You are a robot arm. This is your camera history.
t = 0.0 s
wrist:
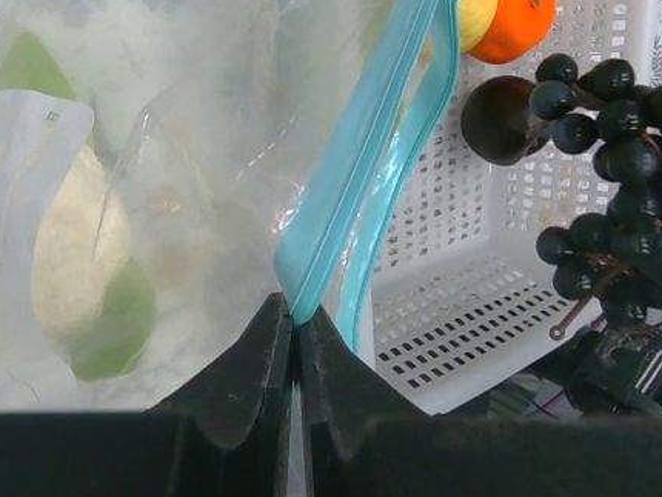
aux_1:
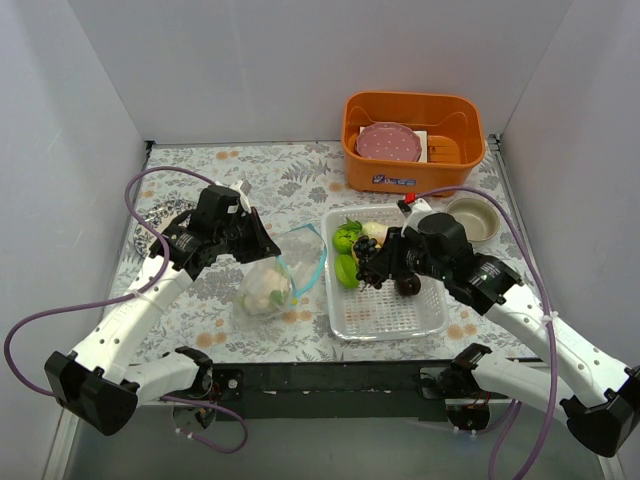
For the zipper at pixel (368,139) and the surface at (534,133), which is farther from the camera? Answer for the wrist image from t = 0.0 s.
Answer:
The surface at (534,133) is more distant.
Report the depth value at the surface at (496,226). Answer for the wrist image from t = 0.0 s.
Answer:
It's about 519mm away.
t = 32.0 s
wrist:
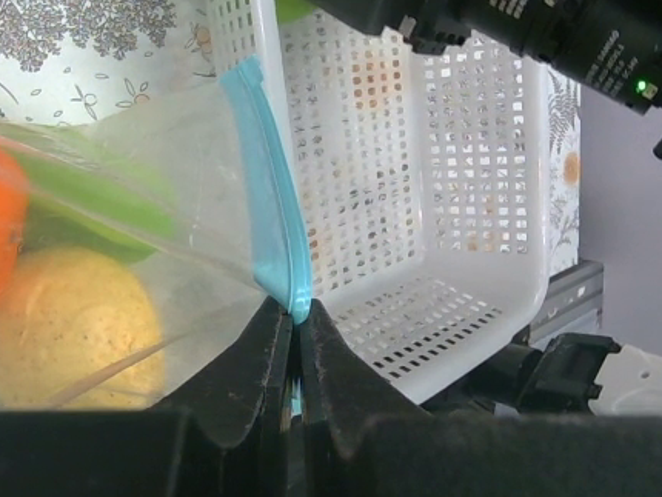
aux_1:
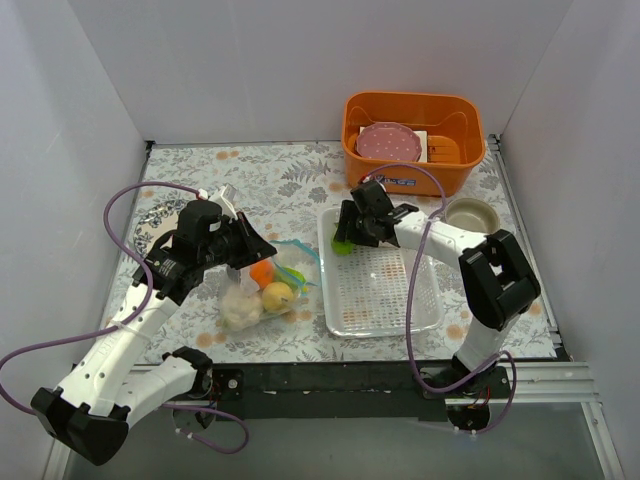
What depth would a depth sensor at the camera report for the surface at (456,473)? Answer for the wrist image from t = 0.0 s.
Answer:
I'd say 32mm.
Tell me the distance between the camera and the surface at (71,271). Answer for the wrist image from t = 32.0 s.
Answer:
Depth: 234mm.
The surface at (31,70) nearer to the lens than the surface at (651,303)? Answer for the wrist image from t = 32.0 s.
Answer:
yes
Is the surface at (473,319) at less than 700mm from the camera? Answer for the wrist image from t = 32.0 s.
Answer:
yes
